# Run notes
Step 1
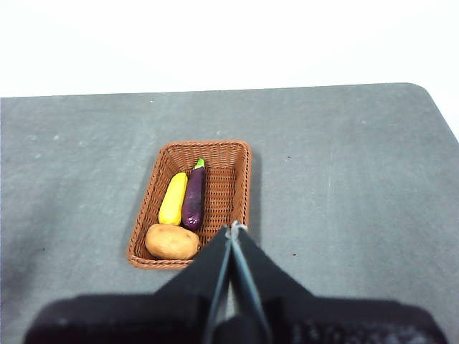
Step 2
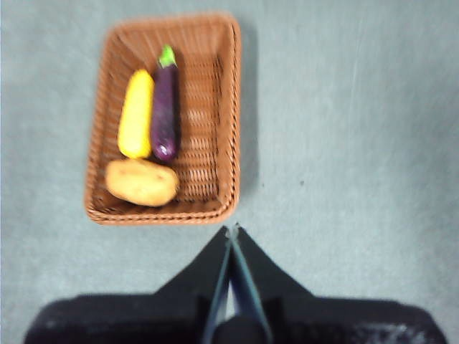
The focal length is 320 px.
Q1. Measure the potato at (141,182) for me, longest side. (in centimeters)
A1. Based on the photo, the length of the potato at (141,182) is estimated at 8.9 cm.

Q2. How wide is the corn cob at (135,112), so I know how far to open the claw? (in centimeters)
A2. To fit around the corn cob at (135,112), the fingers should spread 4.2 cm.

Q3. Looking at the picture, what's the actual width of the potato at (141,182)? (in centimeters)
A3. To grasp the potato at (141,182), the gripper must open about 5.7 cm.

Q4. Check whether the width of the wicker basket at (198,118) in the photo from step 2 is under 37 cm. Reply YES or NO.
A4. YES

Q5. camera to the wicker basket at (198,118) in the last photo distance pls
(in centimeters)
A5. The camera is separated from the wicker basket at (198,118) in the last photo by 46.7 cm.

